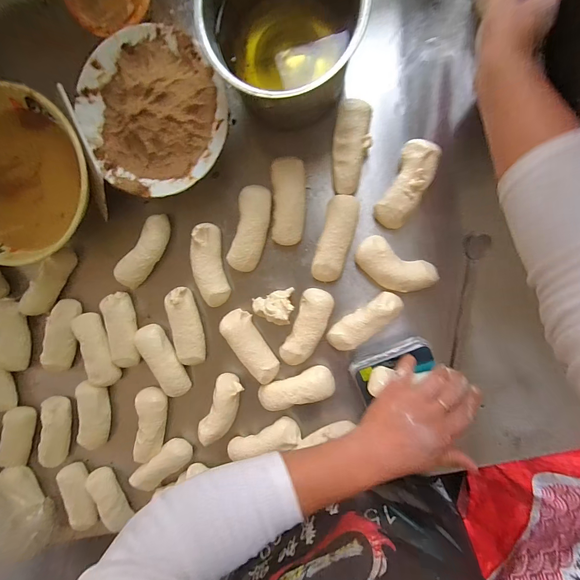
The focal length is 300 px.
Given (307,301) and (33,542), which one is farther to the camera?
(33,542)

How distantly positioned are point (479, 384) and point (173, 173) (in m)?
0.590

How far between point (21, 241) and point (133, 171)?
0.179 metres

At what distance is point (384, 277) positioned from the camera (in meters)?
0.386

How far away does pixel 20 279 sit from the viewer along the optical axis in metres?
0.483

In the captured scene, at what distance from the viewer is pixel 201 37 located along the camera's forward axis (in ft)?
0.951

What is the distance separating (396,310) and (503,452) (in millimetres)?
336

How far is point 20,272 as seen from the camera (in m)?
0.482

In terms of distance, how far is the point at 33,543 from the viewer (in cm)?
47.6

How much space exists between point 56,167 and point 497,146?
19.97 inches

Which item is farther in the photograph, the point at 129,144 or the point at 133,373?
the point at 133,373

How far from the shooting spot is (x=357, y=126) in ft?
1.195

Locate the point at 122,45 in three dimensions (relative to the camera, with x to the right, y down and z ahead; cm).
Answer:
(-19.9, -29.2, 36.2)

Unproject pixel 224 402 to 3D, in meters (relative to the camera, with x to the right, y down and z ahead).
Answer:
(-0.091, 0.157, 0.423)

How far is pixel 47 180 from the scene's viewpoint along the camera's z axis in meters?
0.390

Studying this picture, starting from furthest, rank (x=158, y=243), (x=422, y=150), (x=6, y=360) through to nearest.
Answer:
(x=6, y=360)
(x=158, y=243)
(x=422, y=150)

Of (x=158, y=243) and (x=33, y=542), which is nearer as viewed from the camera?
(x=158, y=243)

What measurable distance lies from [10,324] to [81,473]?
0.263 metres

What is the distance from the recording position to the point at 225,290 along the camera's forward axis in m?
0.423

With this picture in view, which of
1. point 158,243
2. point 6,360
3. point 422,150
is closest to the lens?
point 422,150

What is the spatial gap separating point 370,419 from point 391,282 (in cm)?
16.7

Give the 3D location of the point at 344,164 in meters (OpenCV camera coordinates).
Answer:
(0.068, -0.155, 0.375)

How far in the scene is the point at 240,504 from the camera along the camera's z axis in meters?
0.265
